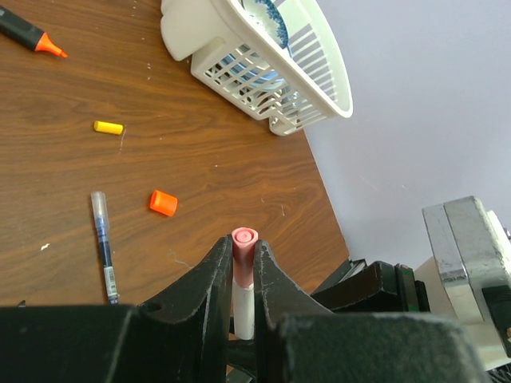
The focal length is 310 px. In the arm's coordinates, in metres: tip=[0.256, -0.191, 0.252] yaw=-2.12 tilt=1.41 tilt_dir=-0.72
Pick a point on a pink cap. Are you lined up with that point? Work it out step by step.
Pink cap: pixel (245, 237)
Spot straight below the gripper: (62, 301)
Gap right in the picture ~ -0.008 m, after correcting for the viewing angle (in raw pixels, the point is right of the landing spot)
Gap up in the picture ~ 0.000 m
Picture right, in the arm's axes = (cos(yaw), sin(yaw)) = (cos(-2.12), sin(-2.12)) = (-0.522, -0.853)
Picture up, in the arm's axes = (-sin(yaw), cos(yaw)) = (0.853, -0.522)
Move = gap right * picture right + gap up * picture up = -0.008 * (-0.522, -0.853) + 0.000 * (0.853, -0.522) = (0.004, 0.007) m
Goal = tip + move = (0.256, -0.191) + (0.004, 0.007) = (0.260, -0.184) m
Length of the move = sqrt(0.004**2 + 0.007**2) = 0.008 m
Lined up (within 0.02 m)? 0.008 < 0.02, so yes
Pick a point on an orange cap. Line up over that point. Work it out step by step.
Orange cap: pixel (164, 203)
Spot straight below the gripper: (62, 301)
Gap right in the picture ~ 0.081 m
Gap up in the picture ~ 0.130 m
Picture right, in the arm's axes = (cos(yaw), sin(yaw)) = (cos(-2.12), sin(-2.12)) = (-0.522, -0.853)
Picture up, in the arm's axes = (-sin(yaw), cos(yaw)) = (0.853, -0.522)
Move = gap right * picture right + gap up * picture up = 0.081 * (-0.522, -0.853) + 0.130 * (0.853, -0.522) = (0.069, -0.137) m
Goal = tip + move = (0.256, -0.191) + (0.069, -0.137) = (0.325, -0.328) m
Length of the move = sqrt(0.069**2 + (-0.137)**2) = 0.153 m
Lined up to begin with (within 0.02 m)? 0.153 >= 0.02, so no
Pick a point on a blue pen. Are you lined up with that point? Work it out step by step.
Blue pen: pixel (98, 197)
Spot straight below the gripper: (62, 301)
Gap right in the picture ~ 0.004 m
Gap up in the picture ~ 0.110 m
Picture right, in the arm's axes = (cos(yaw), sin(yaw)) = (cos(-2.12), sin(-2.12)) = (-0.522, -0.853)
Picture up, in the arm's axes = (-sin(yaw), cos(yaw)) = (0.853, -0.522)
Move = gap right * picture right + gap up * picture up = 0.004 * (-0.522, -0.853) + 0.110 * (0.853, -0.522) = (0.092, -0.061) m
Goal = tip + move = (0.256, -0.191) + (0.092, -0.061) = (0.348, -0.252) m
Length of the move = sqrt(0.092**2 + (-0.061)**2) = 0.110 m
Lined up (within 0.02 m)? 0.110 >= 0.02, so no
